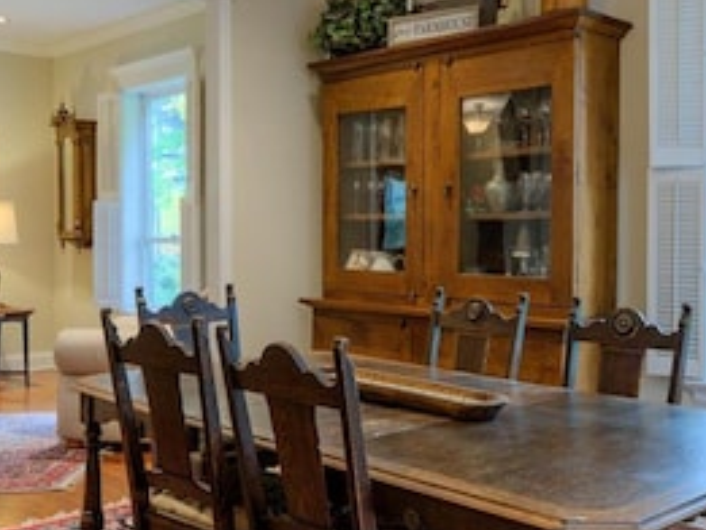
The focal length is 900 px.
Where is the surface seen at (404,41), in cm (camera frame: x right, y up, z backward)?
(25, 102, -420)

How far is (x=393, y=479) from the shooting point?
171cm

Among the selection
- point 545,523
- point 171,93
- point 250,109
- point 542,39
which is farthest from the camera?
point 171,93

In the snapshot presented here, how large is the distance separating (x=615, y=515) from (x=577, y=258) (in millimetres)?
2205

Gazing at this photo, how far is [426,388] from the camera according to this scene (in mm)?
2382

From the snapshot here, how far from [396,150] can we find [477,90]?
0.58m

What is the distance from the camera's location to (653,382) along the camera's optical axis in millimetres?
3692

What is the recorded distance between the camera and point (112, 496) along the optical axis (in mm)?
4020

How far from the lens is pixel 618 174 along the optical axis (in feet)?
12.3

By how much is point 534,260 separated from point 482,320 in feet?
2.78

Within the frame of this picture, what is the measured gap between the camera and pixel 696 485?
62.8 inches

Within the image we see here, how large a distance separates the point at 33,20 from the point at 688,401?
18.3 feet

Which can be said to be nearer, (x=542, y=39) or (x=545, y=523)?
(x=545, y=523)

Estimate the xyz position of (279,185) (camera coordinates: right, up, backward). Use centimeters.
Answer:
(-37, 41, -472)

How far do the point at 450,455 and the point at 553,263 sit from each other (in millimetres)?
1942

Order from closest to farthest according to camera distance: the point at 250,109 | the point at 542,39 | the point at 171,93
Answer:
1. the point at 542,39
2. the point at 250,109
3. the point at 171,93

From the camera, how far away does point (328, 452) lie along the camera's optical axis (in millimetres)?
1843

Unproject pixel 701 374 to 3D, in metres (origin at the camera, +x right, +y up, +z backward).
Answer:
(1.38, -0.43, -3.47)

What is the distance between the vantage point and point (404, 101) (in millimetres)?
4211

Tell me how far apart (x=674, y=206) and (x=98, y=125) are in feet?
16.4

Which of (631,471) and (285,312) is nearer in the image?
(631,471)

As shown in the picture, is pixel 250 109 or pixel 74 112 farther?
pixel 74 112

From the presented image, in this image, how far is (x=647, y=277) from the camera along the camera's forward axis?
11.8 ft
